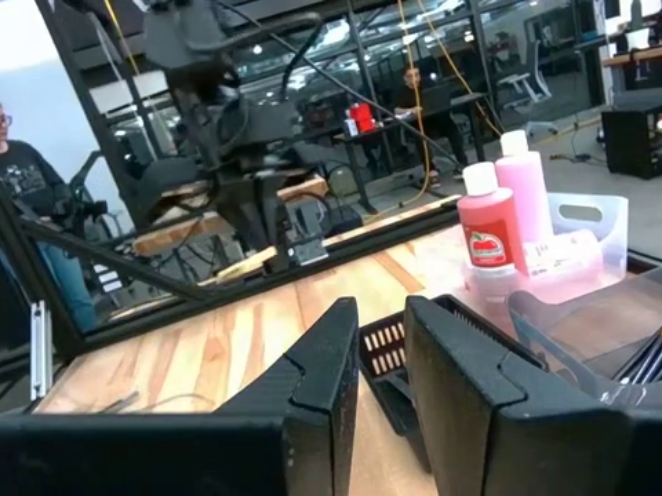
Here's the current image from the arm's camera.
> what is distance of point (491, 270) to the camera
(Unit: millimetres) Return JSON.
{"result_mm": 394}
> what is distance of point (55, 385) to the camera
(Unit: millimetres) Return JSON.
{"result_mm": 658}
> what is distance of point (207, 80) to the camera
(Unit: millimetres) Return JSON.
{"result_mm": 398}
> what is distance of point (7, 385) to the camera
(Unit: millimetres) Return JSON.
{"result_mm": 744}
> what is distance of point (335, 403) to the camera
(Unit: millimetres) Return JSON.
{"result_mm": 65}
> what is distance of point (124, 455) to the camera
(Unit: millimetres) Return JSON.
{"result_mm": 37}
